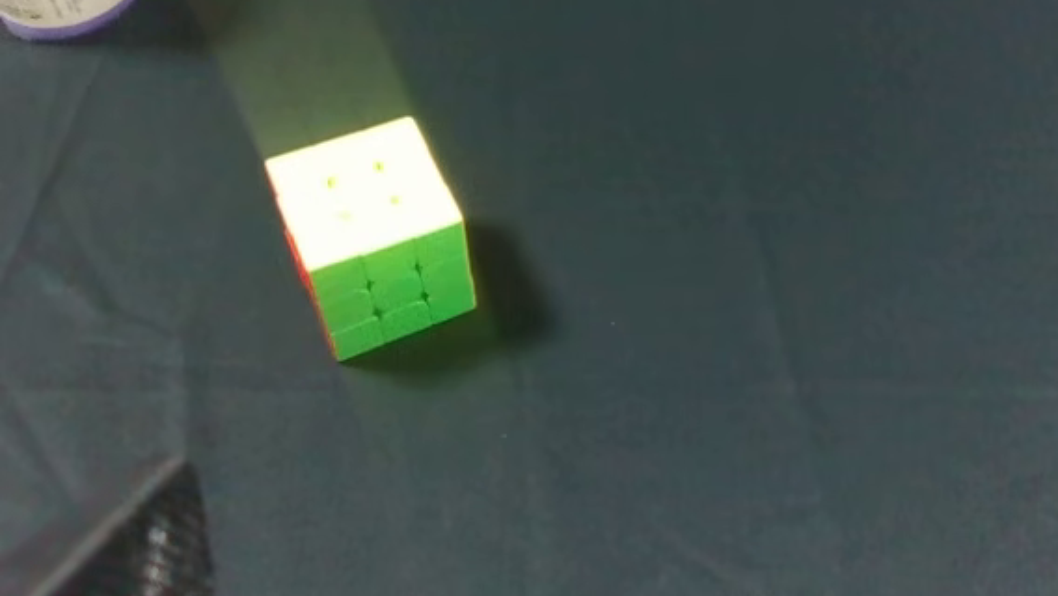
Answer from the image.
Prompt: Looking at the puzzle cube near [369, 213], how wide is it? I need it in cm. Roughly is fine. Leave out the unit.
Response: 6

